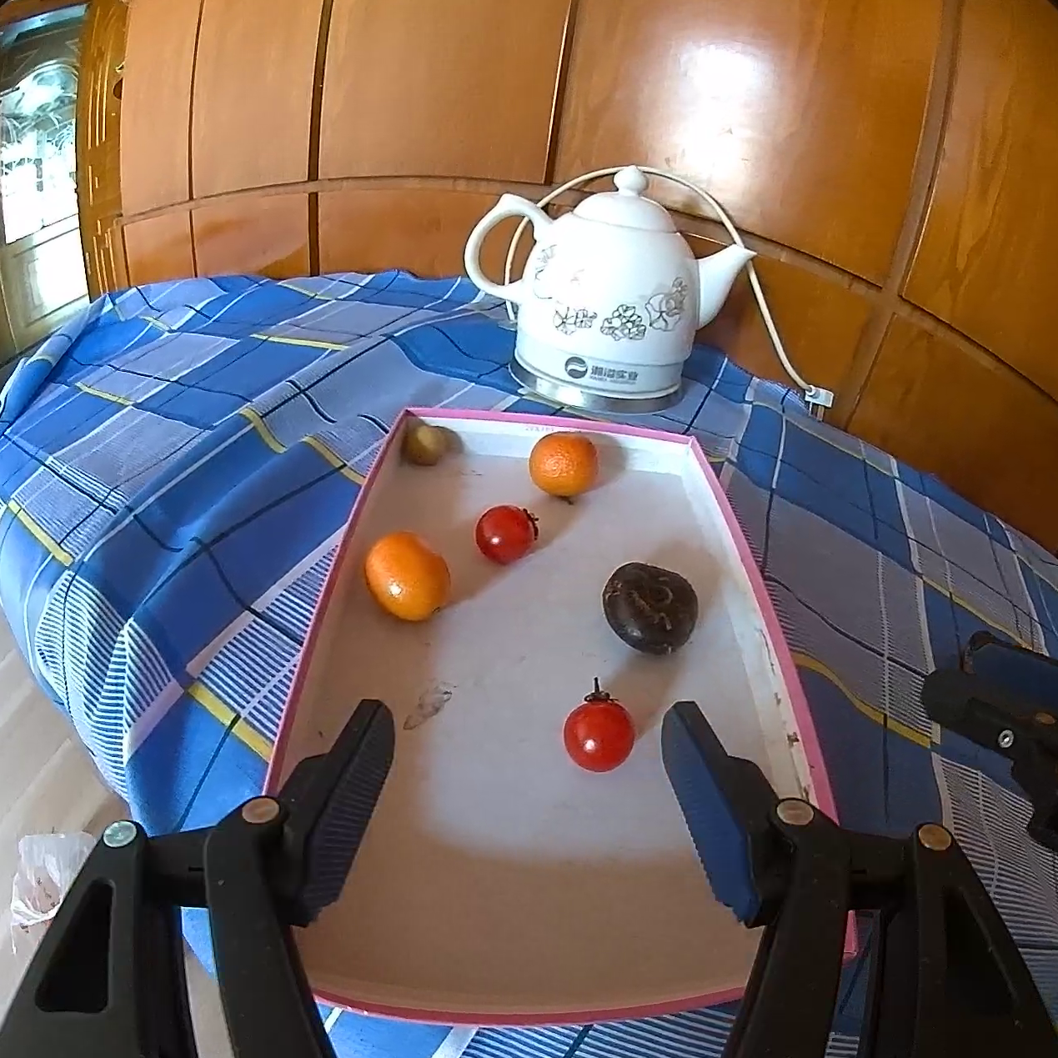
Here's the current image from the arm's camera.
If a divider were set up midway between the dark fruit at (649, 607) and the orange tomato at (404, 573), which compartment would the dark fruit at (649, 607) end up in, from the camera's view: left or right?
right

Does moving the orange tomato at (404, 573) leftward, as the camera sees it, eat into the gap between it and the white electric kettle?
no

Suppose one were moved onto the camera's line of sight to the other, both keeping their distances. Which of the dark fruit at (649, 607) or the white electric kettle would be blocked?
the white electric kettle

Viewed upside down, would the dark fruit at (649, 607) look lower in the photo than the white electric kettle?
no

